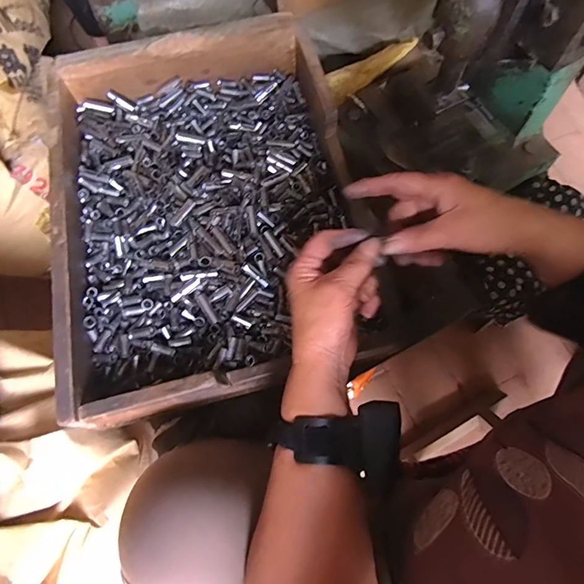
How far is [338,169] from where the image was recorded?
533mm

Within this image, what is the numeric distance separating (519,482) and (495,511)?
37 millimetres

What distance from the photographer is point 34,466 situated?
0.443 meters

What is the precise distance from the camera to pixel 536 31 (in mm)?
356

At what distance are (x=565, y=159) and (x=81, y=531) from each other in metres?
1.168

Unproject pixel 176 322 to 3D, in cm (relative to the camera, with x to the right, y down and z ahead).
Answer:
(-13.1, 3.3, 48.0)

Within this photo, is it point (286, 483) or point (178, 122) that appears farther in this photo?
point (178, 122)

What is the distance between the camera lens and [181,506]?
371 millimetres

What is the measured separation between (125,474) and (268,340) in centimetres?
23.6

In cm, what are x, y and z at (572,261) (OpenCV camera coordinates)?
(22.6, -2.5, 35.6)

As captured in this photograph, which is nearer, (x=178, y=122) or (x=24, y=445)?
(x=24, y=445)

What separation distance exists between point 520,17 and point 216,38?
345 mm

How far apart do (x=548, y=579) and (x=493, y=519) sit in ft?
0.180

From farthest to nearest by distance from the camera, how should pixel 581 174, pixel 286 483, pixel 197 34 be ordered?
1. pixel 581 174
2. pixel 197 34
3. pixel 286 483

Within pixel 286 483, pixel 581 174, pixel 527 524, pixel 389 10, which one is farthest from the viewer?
pixel 581 174

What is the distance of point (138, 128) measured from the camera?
1.899 ft

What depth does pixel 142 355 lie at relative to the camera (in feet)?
1.527

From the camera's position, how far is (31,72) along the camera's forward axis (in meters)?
0.730

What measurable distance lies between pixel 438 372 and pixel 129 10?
33.46 inches

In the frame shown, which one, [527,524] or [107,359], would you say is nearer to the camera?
[527,524]

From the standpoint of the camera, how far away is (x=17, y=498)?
43.8cm

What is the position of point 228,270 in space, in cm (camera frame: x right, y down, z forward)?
(-7.4, -2.5, 48.7)

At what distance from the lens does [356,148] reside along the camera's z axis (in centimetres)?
57.3
